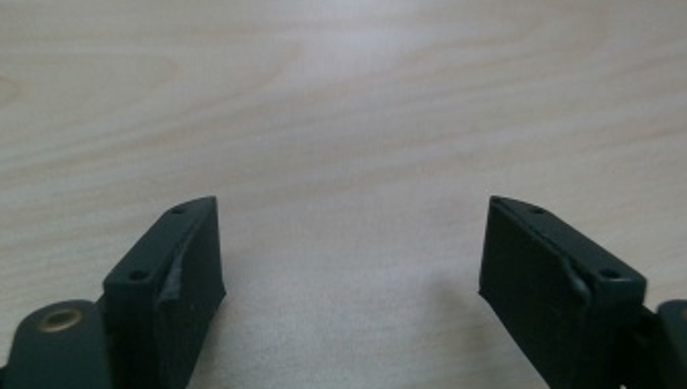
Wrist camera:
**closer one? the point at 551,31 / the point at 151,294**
The point at 151,294

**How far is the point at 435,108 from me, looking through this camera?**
15.5 cm

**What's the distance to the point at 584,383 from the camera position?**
7.2 cm

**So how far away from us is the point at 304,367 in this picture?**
10.8 cm

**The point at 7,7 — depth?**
15.6 cm

